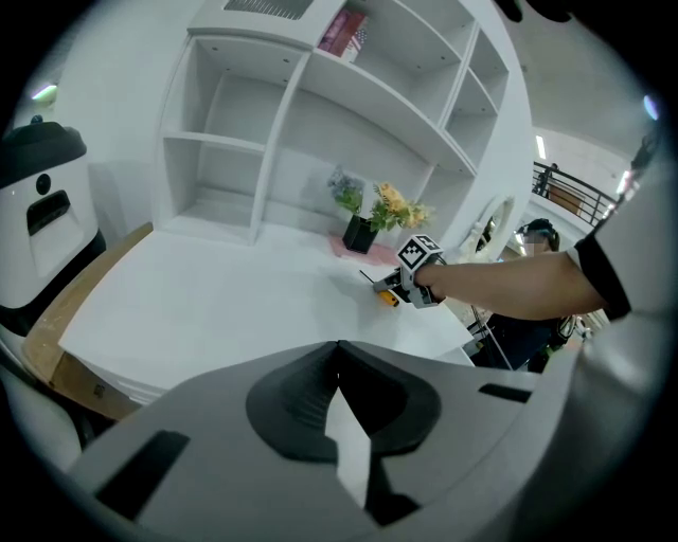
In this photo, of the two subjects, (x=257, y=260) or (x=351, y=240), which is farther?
(x=351, y=240)

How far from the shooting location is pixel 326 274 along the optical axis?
44.7 centimetres

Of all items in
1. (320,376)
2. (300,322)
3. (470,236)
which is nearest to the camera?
(320,376)

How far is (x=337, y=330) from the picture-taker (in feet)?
0.976

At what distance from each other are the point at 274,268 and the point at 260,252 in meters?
0.077

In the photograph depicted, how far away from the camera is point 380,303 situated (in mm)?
429

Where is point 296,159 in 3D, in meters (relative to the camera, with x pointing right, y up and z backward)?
(-0.152, 0.402, -0.521)

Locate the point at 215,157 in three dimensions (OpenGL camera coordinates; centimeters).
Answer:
(-43.1, 39.2, -42.0)

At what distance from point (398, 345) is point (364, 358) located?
0.962ft

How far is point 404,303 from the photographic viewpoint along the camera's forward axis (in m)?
0.473

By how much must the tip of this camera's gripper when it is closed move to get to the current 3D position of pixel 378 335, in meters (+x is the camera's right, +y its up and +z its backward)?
(0.083, -0.096, -0.217)

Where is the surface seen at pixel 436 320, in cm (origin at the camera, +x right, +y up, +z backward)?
(32.8, -17.5, -46.1)

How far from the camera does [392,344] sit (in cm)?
31.5

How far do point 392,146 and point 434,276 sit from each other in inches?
23.57

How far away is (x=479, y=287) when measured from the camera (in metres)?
0.235

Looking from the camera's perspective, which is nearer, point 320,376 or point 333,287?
point 320,376

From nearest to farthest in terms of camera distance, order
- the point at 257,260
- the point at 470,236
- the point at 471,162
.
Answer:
1. the point at 257,260
2. the point at 471,162
3. the point at 470,236

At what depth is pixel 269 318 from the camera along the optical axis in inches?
10.35

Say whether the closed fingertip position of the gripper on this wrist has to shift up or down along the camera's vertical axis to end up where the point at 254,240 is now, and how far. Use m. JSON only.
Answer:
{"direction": "up", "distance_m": 0.129}

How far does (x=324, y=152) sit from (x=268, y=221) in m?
0.348

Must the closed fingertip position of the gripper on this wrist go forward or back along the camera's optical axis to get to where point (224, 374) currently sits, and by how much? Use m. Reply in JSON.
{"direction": "back", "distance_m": 0.053}

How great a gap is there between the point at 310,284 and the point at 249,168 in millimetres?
484

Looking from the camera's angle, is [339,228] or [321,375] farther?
[339,228]

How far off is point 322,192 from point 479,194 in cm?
112.9

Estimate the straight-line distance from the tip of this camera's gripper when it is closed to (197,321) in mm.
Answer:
243

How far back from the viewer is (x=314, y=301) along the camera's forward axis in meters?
0.342

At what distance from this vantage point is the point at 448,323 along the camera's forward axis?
471 mm
